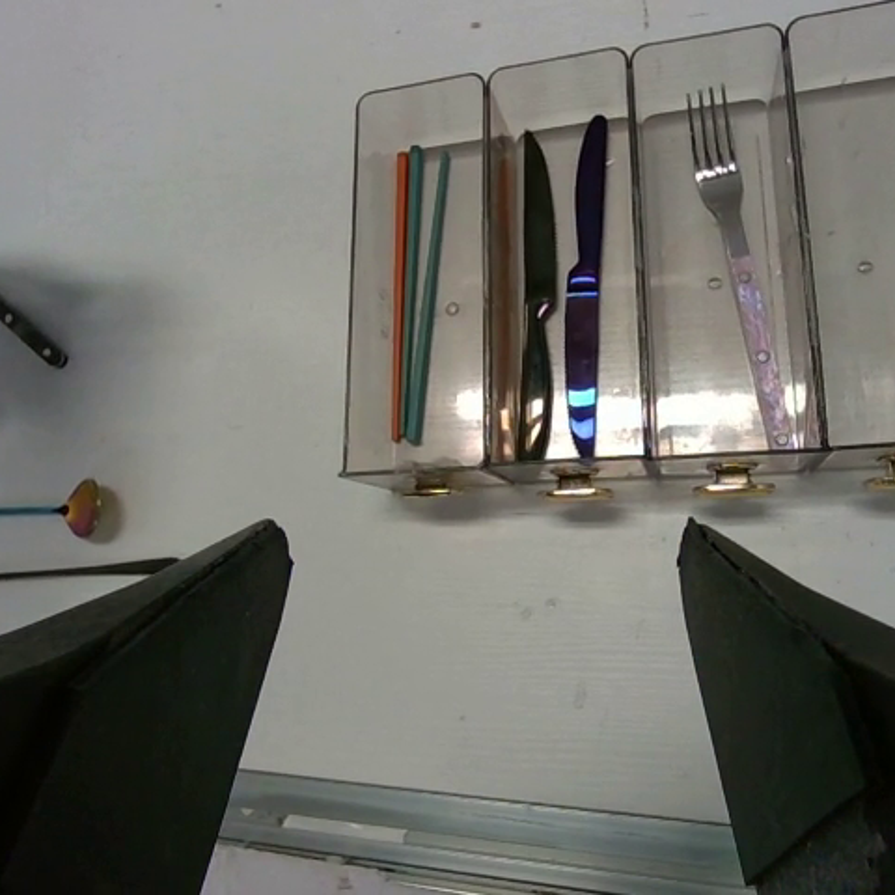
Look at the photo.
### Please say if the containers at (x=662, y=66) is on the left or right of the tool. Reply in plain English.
Aligning the TCP with the containers at (x=662, y=66) requires a shift to the right.

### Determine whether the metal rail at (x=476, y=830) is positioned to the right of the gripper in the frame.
Nope

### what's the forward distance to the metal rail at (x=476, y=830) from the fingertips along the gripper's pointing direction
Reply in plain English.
Measured along the approach axis, the fingertips are short of the metal rail at (x=476, y=830) by 12 mm.

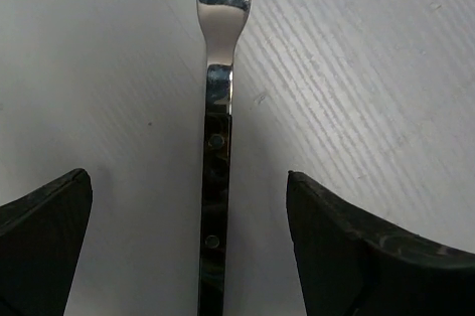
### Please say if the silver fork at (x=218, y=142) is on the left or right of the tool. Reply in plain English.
Aligning the TCP with the silver fork at (x=218, y=142) requires a shift to the right.

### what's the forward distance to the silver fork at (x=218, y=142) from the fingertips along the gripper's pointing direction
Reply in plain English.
Measured along the approach axis, the fingertips are short of the silver fork at (x=218, y=142) by 29 mm.

